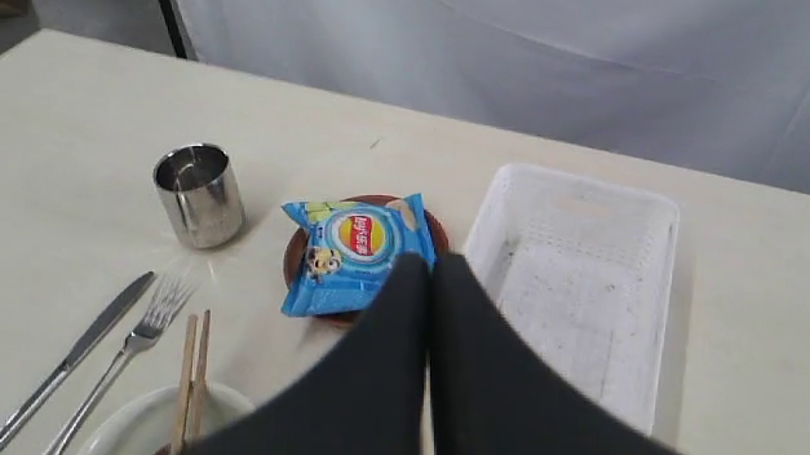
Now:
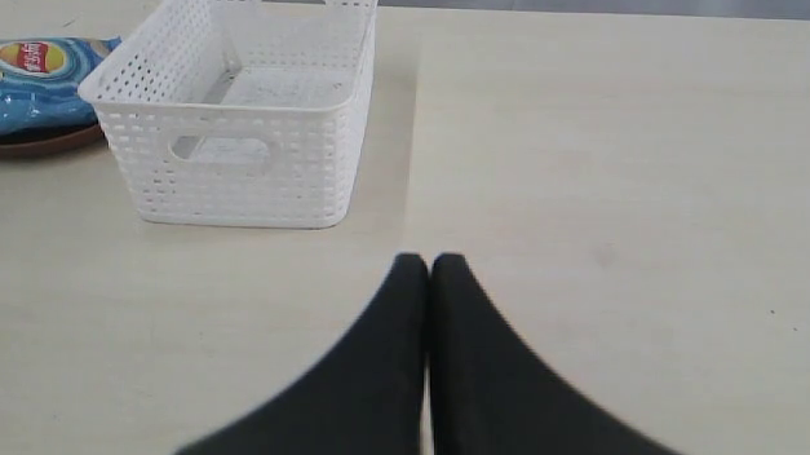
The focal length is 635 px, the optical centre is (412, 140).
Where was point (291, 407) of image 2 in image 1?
on the gripper
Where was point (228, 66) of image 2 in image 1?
[507, 238]
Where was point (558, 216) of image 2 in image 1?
out of view
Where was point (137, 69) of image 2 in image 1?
hidden
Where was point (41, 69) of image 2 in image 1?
[368, 251]
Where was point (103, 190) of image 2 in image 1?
hidden
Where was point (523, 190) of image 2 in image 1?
out of view
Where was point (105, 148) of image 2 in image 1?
hidden
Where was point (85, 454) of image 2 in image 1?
out of view
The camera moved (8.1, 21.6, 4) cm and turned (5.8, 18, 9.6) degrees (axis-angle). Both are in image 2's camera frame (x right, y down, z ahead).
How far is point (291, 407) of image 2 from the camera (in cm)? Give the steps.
Same point in image 1: it moves with the camera, so can't triangulate
Depth ≈ 6.6 cm
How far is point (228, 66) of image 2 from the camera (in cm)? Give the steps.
Same point in image 1: (507, 238)
Lens distortion: small
With the camera's turn undone = (507, 238) rotated by (-5.8, -18, -9.6) degrees = (327, 304)
Disparity in y = 304 - 66 = 238 px
Pixels from centre = 304 - 140 = 164 px
Depth = (focal length * move down - pixels from centre * move ahead) / disparity = (635 * 21.6 - 164 * 4) / 238 = (13716 - 656) / 238 = 13060 / 238 = 54.9 cm
